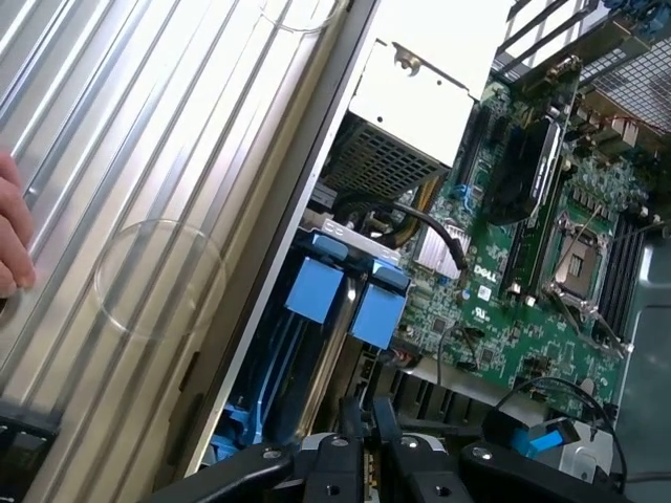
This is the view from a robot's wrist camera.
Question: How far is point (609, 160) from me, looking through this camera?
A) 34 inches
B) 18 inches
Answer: B

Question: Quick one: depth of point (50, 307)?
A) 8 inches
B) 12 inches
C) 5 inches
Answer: B

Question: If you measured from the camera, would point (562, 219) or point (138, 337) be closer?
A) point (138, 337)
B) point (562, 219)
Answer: A

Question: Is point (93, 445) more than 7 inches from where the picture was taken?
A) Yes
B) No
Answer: A

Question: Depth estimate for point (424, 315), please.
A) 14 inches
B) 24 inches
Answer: A

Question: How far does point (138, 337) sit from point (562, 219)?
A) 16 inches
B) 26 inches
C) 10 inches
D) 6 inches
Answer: A

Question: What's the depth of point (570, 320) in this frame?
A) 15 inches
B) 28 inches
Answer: A

